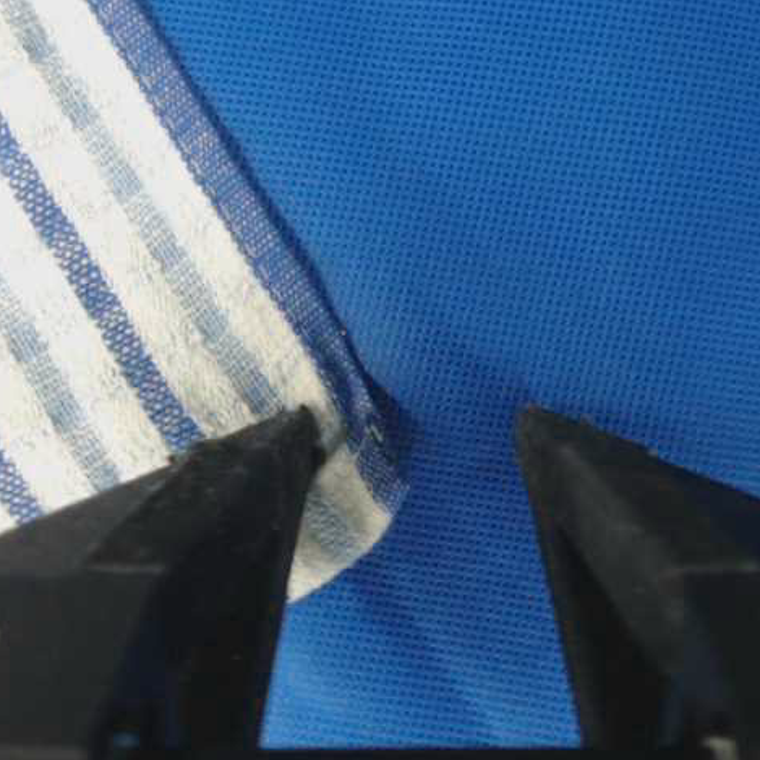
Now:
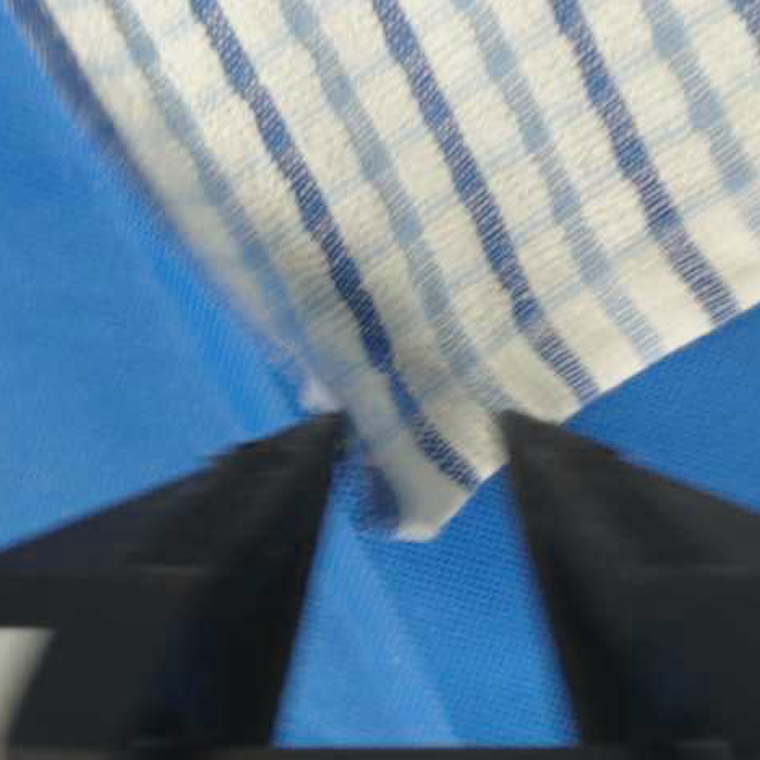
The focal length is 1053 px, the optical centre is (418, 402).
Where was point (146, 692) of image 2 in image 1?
on the gripper
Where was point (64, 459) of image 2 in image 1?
out of view
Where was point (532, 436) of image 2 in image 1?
on the gripper
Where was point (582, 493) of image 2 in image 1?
on the gripper
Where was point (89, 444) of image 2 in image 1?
out of view
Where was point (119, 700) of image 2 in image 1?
on the gripper
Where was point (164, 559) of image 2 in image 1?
on the gripper
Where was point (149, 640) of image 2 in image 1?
on the gripper
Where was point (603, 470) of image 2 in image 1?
on the gripper
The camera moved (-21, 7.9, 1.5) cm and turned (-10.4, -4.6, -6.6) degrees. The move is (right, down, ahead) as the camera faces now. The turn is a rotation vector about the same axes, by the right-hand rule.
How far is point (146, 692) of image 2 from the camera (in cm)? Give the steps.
Same point in image 1: it moves with the camera, so can't triangulate
Depth: about 7.7 cm
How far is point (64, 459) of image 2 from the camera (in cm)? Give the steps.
Same point in image 1: out of view, so can't triangulate
Depth: about 19.5 cm
